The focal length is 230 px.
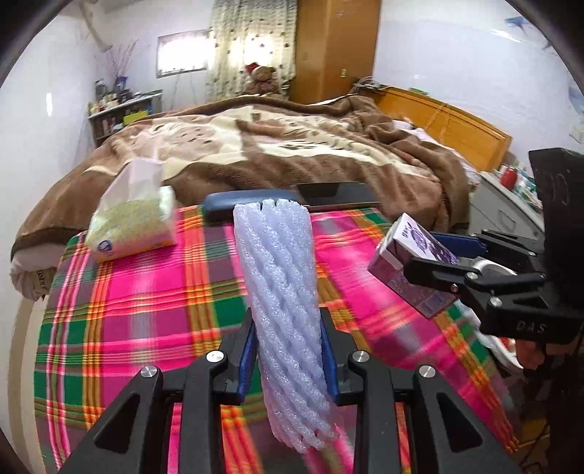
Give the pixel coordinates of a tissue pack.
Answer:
(135, 226)

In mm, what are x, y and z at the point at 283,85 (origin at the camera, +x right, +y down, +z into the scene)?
(-69, -1887, 1962)

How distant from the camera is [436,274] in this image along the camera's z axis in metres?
0.110

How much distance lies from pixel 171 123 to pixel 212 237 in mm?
1200

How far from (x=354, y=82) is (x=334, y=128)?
1101 mm

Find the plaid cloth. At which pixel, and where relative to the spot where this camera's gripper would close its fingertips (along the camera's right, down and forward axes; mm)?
(146, 292), offset (-168, 8, 94)

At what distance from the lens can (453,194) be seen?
0.678 meters

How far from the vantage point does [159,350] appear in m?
0.180

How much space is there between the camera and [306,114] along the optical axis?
125.7 centimetres

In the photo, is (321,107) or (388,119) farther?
(321,107)

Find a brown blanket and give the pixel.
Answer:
(285, 146)

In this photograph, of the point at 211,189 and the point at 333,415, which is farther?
the point at 211,189

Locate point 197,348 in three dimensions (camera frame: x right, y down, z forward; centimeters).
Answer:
(-8.8, 8.9, 19.0)

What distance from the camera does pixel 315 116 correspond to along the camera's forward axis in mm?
1174

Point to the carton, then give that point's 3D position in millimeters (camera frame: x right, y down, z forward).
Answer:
(418, 240), at (100, -11, 154)

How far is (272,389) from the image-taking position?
0.086 meters

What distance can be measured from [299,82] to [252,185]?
2103mm

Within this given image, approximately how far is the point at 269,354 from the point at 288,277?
34 mm

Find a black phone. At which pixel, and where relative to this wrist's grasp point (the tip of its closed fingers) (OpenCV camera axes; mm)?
(339, 193), offset (93, -149, 267)

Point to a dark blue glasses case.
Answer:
[227,202]

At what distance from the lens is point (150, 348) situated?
0.179m

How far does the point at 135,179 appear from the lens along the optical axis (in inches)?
8.92
